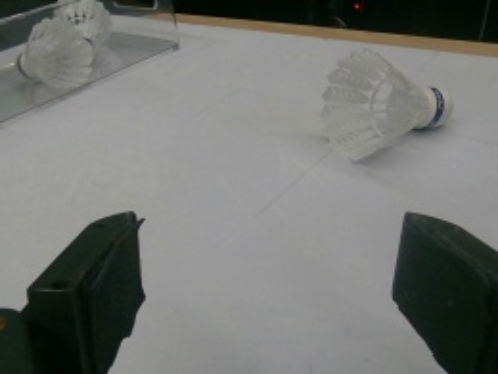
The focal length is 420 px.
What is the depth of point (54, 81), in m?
0.374
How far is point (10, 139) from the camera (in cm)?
33.4
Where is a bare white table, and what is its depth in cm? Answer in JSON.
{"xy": [232, 288], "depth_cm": 18.6}
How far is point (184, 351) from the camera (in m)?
0.164
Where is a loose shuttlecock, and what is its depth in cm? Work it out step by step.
Position in the image: (380, 102)
Edge pixels: (357, 52), (396, 140)
Size in pixels = sqrt((396 - 357)^2 + (140 - 52)^2) = 96 px
Physical size ≈ 5.5 cm
Depth = focal length * physical size / size in pixels = 420 * 5.5 / 96 = 24.1 cm
